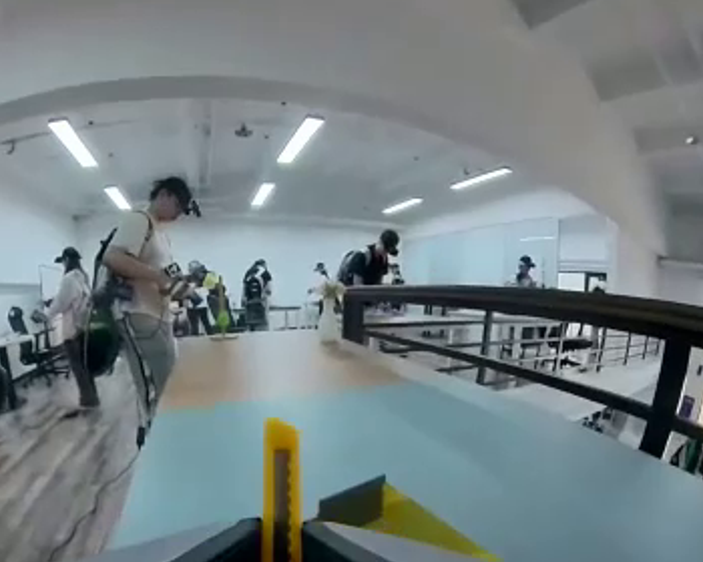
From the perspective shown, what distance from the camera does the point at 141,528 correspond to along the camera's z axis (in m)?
0.184

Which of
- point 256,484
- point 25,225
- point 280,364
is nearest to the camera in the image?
point 256,484

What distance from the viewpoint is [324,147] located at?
439.8cm

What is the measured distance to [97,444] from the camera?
1406 millimetres

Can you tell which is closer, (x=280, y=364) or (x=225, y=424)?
(x=225, y=424)

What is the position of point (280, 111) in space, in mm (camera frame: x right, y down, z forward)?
(-772, -2101, 3603)

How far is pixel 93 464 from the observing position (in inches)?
46.49

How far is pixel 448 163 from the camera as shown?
4868mm

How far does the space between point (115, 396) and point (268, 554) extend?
344.4 cm

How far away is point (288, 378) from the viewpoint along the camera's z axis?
0.781 metres

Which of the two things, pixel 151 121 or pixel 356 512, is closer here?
pixel 356 512

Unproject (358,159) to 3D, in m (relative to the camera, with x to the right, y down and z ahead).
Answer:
(0.141, -1.854, 4.765)

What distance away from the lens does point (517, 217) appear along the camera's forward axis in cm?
493.9

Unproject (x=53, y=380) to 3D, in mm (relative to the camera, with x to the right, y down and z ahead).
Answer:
(-3785, 1029, 2555)

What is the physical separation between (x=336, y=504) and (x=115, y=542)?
0.222 m

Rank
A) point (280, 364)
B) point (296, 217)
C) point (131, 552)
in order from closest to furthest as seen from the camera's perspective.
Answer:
point (131, 552), point (280, 364), point (296, 217)

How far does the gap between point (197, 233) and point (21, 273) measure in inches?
111.73

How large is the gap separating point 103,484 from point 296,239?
4.830 m

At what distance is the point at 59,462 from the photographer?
109.5 centimetres

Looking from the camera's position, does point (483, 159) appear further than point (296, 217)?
No

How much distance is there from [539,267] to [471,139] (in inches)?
124.13

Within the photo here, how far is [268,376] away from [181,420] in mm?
342

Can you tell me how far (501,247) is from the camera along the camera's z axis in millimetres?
5084
